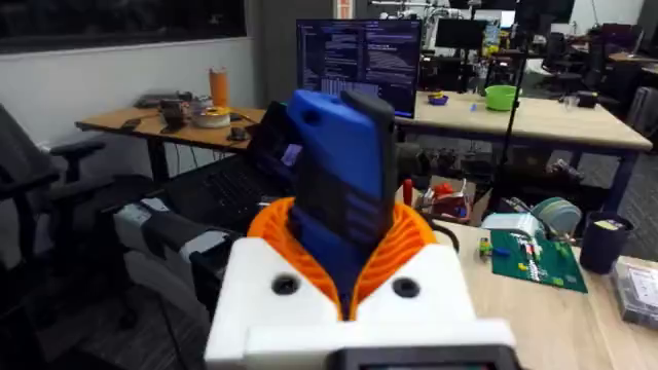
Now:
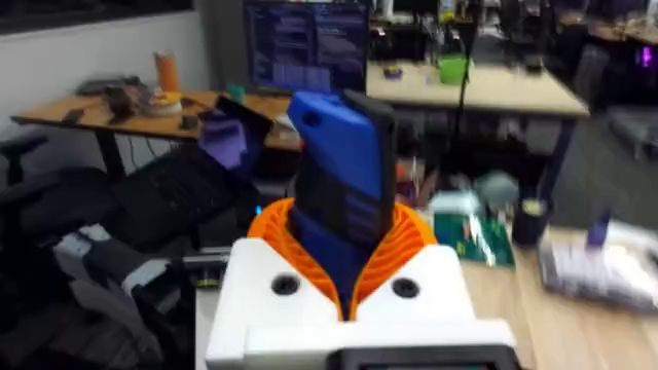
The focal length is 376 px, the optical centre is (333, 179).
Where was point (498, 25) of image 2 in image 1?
[541, 61]
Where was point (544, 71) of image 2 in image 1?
[597, 102]
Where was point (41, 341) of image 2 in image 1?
[77, 340]
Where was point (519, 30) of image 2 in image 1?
[566, 66]
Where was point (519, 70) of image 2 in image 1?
[571, 100]
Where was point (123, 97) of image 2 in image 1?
[177, 109]
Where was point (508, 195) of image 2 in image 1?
[570, 220]
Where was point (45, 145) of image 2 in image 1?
[102, 151]
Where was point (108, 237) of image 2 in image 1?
[167, 209]
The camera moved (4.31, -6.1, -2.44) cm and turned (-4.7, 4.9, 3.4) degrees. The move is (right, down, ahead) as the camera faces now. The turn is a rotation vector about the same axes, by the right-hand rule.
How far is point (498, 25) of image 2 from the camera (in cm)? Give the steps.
In image 1: (541, 61)
Lens distortion: small
Corrected for the turn = (541, 61) rotated by (4.7, -4.9, -3.4) degrees = (498, 21)
Parallax in y = 21 - 25 = -4 px, too small to triangulate
Depth: about 600.9 cm
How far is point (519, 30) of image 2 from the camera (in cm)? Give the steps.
In image 1: (566, 66)
Lens distortion: small
Corrected for the turn = (566, 66) rotated by (4.7, -4.9, -3.4) degrees = (522, 25)
Parallax in y = 25 - 30 = -5 px, too small to triangulate
Depth: about 594.5 cm
